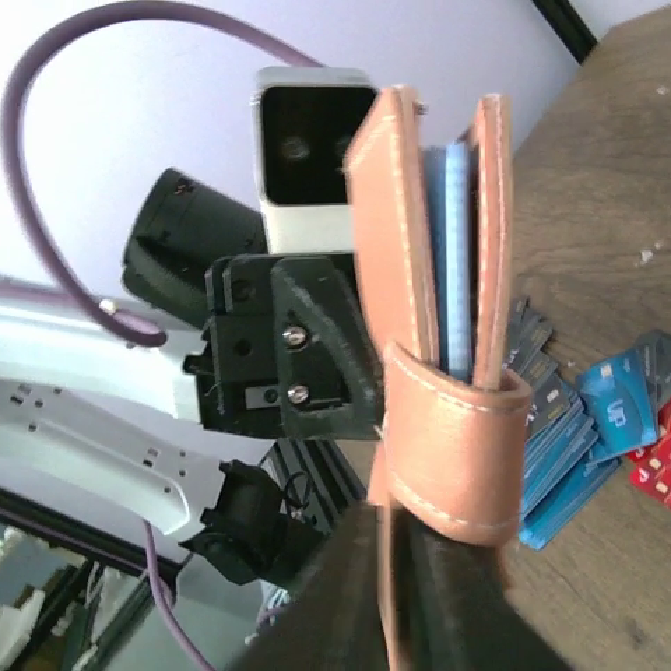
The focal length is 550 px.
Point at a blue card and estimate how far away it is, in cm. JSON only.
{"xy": [611, 387], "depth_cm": 40.1}
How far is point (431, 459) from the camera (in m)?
0.083
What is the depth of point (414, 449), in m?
0.086
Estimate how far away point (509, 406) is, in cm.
8.1
